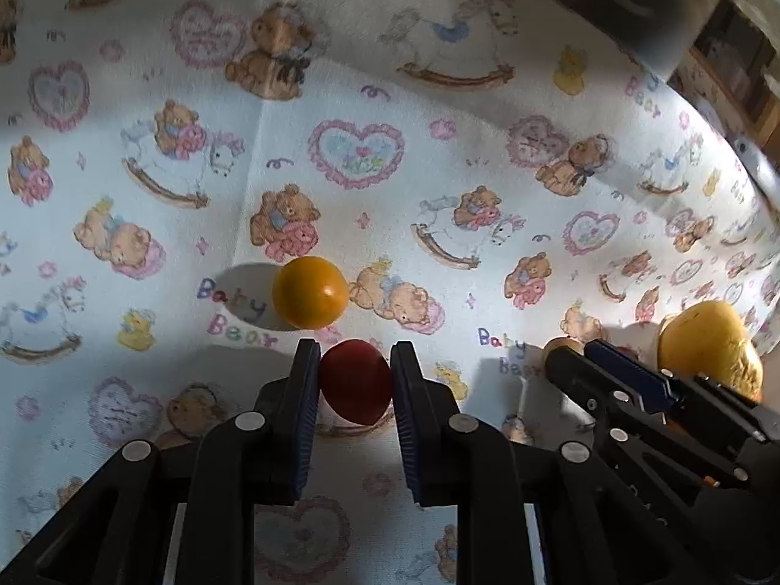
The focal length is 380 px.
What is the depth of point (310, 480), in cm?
11.1
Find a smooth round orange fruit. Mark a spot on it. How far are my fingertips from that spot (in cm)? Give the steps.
Where the fingertips would meet: pixel (350, 351), depth ≈ 13.1 cm
Smooth round orange fruit: pixel (310, 291), depth ≈ 13.8 cm
Forward = object depth - fingertip depth = 13.8 - 13.1 = 0.7 cm
Right of the fingertips ≈ -1.5 cm
Down from the fingertips ≈ -2.1 cm
Straight-line distance = √(forward² + right² + down²) = √(0.7² + (-1.5)² + (-2.1)²) = 2.7 cm
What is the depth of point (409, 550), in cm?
10.0
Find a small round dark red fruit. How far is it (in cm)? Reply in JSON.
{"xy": [356, 389], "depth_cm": 11.0}
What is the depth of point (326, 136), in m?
0.137
